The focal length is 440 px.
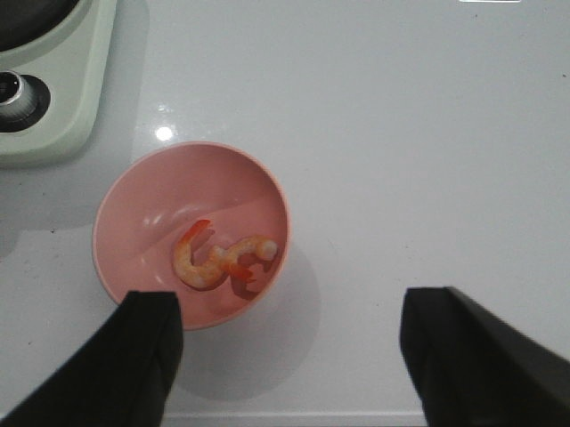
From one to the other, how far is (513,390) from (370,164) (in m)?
0.322

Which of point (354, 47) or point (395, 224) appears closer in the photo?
point (395, 224)

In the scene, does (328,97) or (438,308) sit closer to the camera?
(438,308)

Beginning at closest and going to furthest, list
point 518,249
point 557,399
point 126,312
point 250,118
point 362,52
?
point 557,399
point 126,312
point 518,249
point 250,118
point 362,52

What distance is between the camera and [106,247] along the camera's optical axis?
0.307 m

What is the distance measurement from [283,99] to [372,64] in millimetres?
96

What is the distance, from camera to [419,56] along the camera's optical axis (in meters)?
0.434

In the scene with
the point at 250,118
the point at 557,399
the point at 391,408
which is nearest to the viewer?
the point at 557,399

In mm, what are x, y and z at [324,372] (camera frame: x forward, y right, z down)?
(325, 31, 125)

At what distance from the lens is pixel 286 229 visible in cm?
30.9

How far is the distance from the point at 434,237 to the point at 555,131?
16.0 centimetres

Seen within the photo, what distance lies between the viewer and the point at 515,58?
43.4 centimetres

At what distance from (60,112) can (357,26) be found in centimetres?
29.1

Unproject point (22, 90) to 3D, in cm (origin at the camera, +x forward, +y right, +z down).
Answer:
(32.2, -18.9, -8.2)

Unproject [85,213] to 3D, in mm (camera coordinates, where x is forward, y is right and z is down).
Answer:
(370, -165, 9)

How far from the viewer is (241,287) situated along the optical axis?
0.332m

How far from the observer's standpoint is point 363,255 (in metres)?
0.357

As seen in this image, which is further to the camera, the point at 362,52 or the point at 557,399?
the point at 362,52

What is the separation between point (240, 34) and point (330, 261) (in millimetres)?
248

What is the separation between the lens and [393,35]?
44.4cm

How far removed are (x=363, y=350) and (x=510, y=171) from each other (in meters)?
0.204

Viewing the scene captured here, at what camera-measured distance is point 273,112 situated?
0.409 meters

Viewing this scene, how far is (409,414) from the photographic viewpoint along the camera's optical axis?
0.313 m
